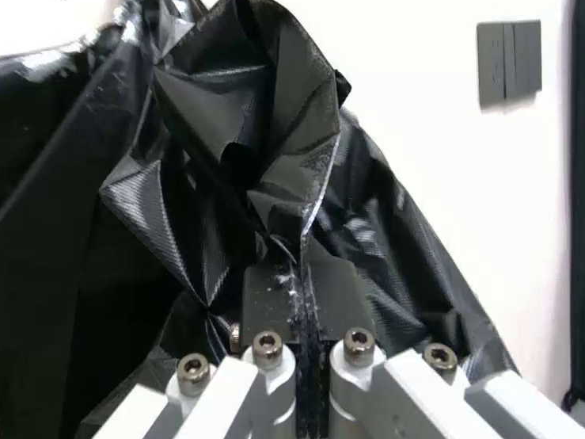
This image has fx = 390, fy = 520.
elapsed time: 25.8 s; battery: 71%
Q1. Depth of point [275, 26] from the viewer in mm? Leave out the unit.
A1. 159

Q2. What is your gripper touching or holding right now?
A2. My gripper is pinching a piece of crumpled black plastic, which looks like a bag.

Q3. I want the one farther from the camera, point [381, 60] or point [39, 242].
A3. point [381, 60]

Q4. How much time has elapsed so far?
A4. The elapsed time is 25.8 seconds.

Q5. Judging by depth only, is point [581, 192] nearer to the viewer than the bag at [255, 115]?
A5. no

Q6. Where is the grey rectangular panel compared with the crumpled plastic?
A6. On the white surface, to the plastic's right.

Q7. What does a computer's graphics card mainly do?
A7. It mainly processes and renders the images shown on a display.

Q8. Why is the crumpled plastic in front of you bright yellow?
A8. It isn't yellow; it's black.

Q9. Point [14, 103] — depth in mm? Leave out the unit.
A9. 247

